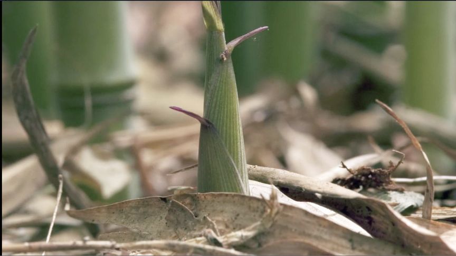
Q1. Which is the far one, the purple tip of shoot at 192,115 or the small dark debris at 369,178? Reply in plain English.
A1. The small dark debris sits farther back.

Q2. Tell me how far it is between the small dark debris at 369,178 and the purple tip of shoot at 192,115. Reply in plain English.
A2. It comes to 11.5 cm.

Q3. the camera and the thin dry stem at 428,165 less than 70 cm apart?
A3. Yes.

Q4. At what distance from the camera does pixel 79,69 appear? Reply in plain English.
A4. 63.8 cm from the camera.

